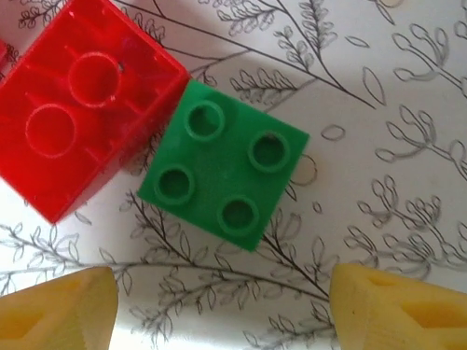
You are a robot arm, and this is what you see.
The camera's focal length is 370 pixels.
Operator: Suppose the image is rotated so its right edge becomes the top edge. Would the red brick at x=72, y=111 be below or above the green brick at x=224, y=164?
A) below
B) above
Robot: A)
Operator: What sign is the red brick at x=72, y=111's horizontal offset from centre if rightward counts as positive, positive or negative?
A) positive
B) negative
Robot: B)
